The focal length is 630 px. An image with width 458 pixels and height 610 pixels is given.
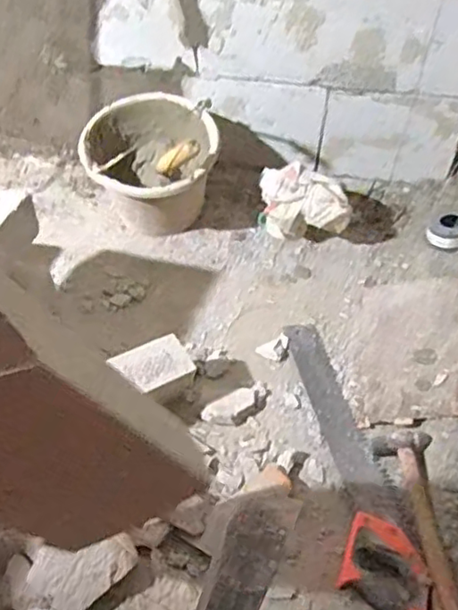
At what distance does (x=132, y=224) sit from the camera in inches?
54.35

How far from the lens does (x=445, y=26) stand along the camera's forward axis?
1217 mm

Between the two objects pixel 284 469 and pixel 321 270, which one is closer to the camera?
pixel 284 469

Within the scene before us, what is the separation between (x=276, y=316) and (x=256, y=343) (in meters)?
0.08

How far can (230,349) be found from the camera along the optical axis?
1148 mm

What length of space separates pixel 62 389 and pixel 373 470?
1.608 feet

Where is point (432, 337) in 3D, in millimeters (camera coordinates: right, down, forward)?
(346, 57, 1114)

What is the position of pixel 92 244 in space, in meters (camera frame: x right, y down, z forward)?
(-0.294, -0.129, 1.337)

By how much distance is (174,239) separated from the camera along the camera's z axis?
137.1cm

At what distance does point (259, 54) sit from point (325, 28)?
135 millimetres

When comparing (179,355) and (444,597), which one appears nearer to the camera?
(444,597)

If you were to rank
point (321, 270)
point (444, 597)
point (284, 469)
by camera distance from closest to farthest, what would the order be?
point (444, 597) → point (284, 469) → point (321, 270)

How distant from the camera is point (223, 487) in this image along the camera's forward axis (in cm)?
94.6

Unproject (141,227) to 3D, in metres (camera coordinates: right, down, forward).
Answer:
(-0.192, -0.168, 1.369)

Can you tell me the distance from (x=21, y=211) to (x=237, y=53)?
0.63 meters

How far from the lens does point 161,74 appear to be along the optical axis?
4.455 feet

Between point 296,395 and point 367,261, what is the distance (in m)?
0.36

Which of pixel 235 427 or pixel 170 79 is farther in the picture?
pixel 170 79

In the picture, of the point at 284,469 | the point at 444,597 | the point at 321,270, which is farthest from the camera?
the point at 321,270

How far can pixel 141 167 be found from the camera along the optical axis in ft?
4.50

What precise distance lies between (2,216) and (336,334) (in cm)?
62.4

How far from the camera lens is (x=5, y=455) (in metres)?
0.83

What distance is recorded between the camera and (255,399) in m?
1.06
